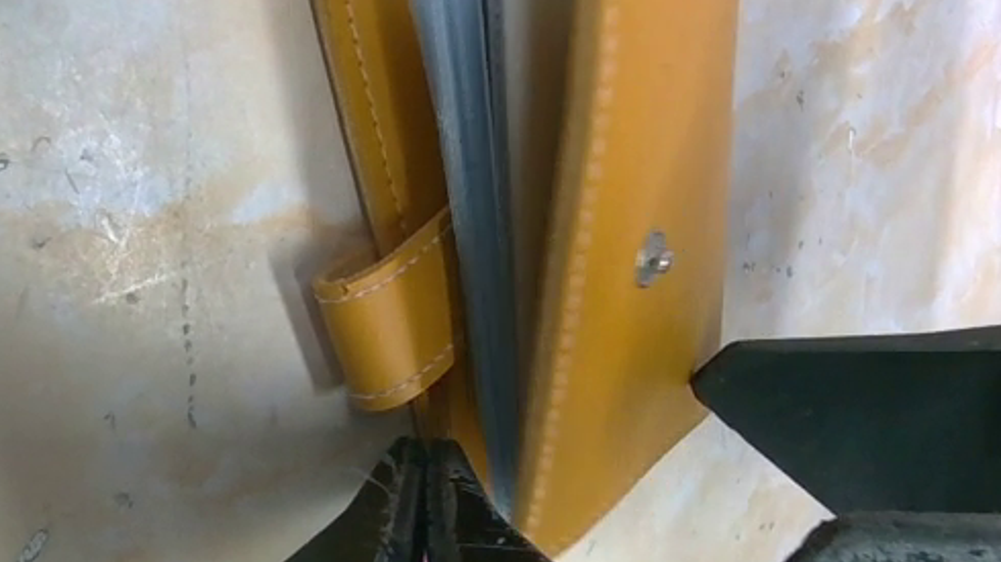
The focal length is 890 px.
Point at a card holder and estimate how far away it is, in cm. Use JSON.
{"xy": [617, 295], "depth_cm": 12.5}
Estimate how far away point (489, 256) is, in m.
0.127
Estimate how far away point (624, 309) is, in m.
0.129
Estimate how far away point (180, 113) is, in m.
0.114
